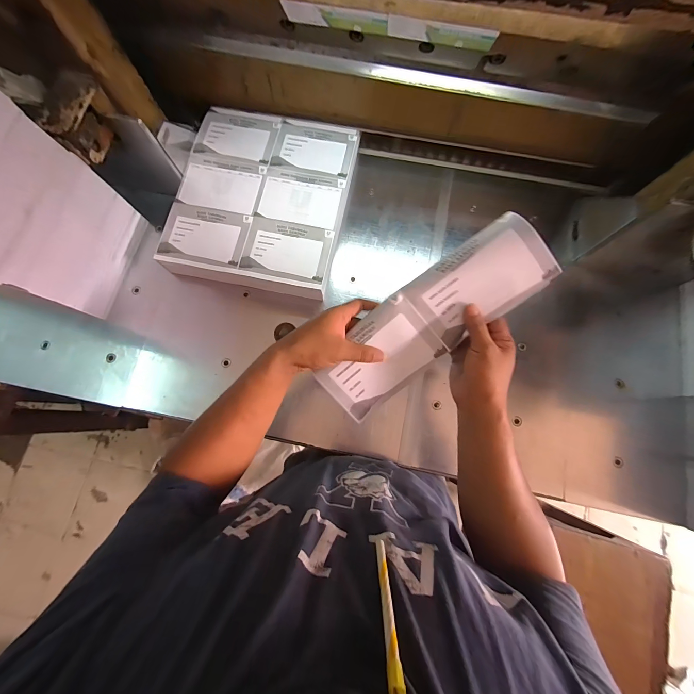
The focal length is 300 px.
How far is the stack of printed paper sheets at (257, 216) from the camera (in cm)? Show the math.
Edges: (180, 186), (343, 216)
True size ≈ 32.0 cm
Apparent size = √((343 − 180)² + (216 − 186)²) = 166 px
Distance = focal length × true size ÷ apparent size = 300 × 32.0 ÷ 166 = 57.8 cm
